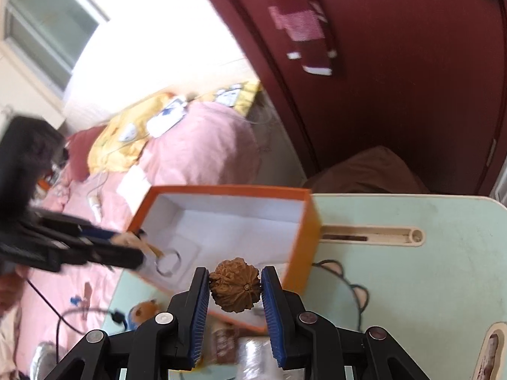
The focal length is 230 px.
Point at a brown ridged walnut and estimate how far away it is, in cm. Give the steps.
Location: (235, 285)
Edges: (231, 258), (238, 312)
Size in the image = √((238 − 231)² + (312 − 258)²) = 54 px
Physical size ≈ 2.9 cm
Depth = focal length × physical size ÷ size in the image = 230 × 2.9 ÷ 54 = 12.4 cm
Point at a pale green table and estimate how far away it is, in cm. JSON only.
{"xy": [422, 278], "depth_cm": 15.9}
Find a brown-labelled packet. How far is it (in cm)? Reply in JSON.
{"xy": [223, 346], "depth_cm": 17.7}
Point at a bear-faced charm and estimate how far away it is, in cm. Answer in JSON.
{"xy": [145, 310], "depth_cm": 26.5}
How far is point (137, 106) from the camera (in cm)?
93.1
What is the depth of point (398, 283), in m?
0.17
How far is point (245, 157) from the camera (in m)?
0.63
